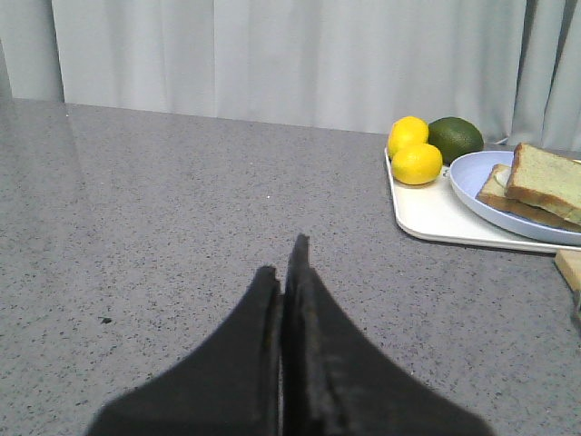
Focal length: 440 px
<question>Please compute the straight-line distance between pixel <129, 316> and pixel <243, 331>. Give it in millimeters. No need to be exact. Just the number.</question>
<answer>328</answer>
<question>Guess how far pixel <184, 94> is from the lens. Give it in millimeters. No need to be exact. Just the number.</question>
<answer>804</answer>
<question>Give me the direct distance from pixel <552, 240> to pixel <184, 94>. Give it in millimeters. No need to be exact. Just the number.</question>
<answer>616</answer>
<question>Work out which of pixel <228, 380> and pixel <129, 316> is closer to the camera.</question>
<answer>pixel <228, 380></answer>
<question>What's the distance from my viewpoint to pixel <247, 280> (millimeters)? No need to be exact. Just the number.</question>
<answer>428</answer>
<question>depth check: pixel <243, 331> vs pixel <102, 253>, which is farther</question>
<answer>pixel <102, 253></answer>
